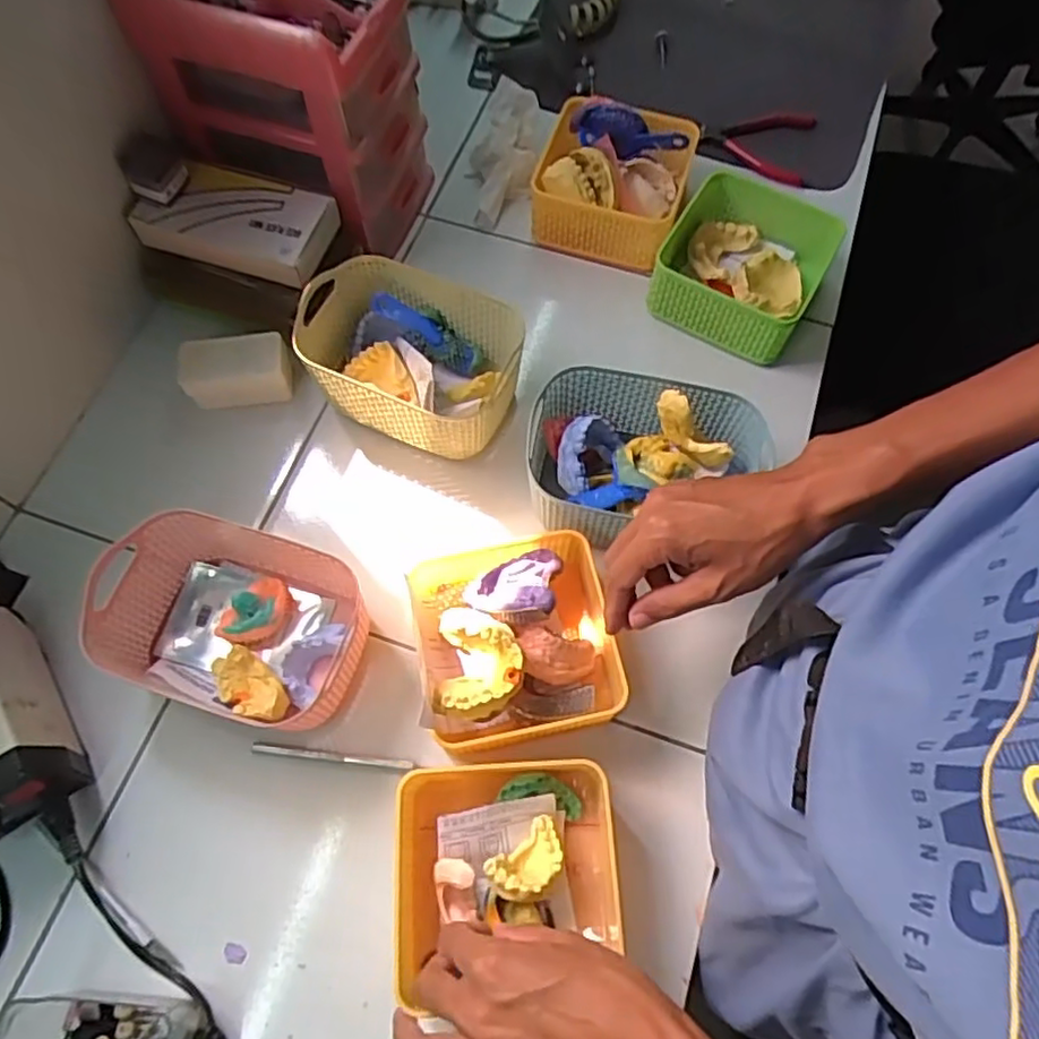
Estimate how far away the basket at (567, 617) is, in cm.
50.4
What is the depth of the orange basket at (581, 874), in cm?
45.6
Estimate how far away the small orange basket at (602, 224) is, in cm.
67.7
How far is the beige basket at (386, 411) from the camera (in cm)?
59.3
